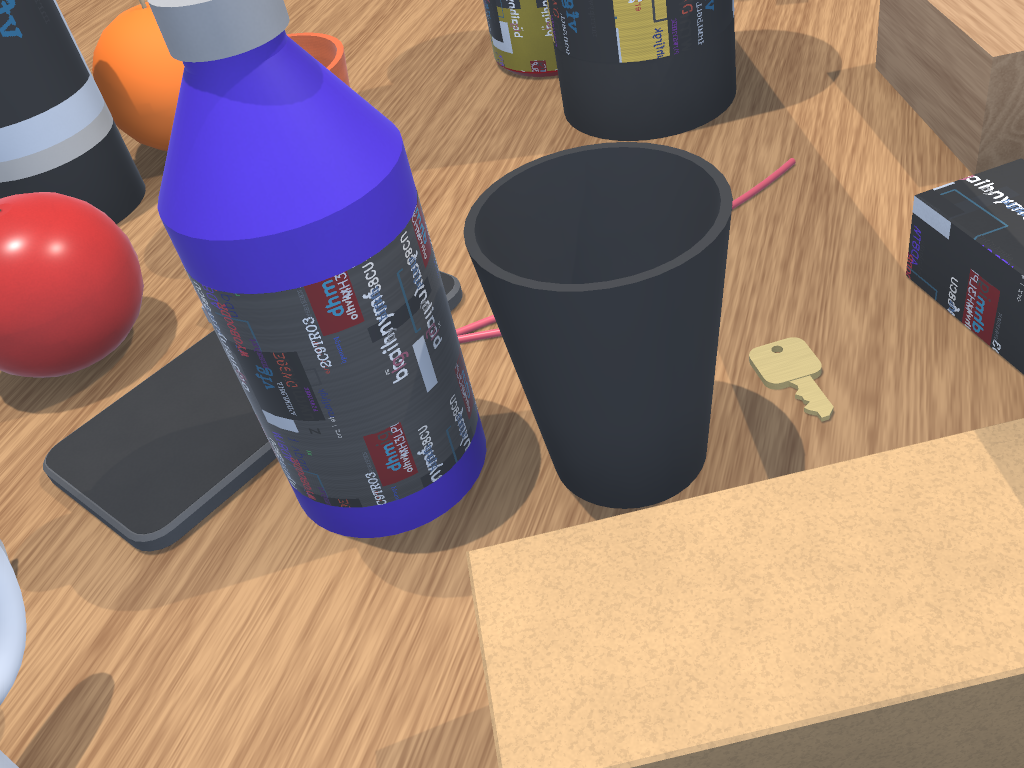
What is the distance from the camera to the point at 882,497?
21.0 centimetres

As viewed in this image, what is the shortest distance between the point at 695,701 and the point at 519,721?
1.32 inches

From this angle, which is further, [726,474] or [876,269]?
[876,269]

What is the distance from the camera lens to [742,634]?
192 millimetres

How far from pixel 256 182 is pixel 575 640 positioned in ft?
0.43

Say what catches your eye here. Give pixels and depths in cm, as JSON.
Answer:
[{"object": "key", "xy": [792, 372], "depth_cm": 32.9}]

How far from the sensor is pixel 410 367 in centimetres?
27.7

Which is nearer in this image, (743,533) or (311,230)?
(743,533)

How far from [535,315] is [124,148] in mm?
351

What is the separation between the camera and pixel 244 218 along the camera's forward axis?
23.6cm

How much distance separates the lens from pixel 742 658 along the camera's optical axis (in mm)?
188

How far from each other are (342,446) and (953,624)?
16.8 cm

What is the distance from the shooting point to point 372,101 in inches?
22.03

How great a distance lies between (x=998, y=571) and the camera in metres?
0.19

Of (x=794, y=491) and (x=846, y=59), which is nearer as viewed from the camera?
(x=794, y=491)

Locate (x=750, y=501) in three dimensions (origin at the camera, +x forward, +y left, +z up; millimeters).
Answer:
(216, -53, -26)

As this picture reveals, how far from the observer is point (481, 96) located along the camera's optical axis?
0.54 m

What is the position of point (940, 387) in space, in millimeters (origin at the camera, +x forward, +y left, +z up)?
(316, -139, -1)
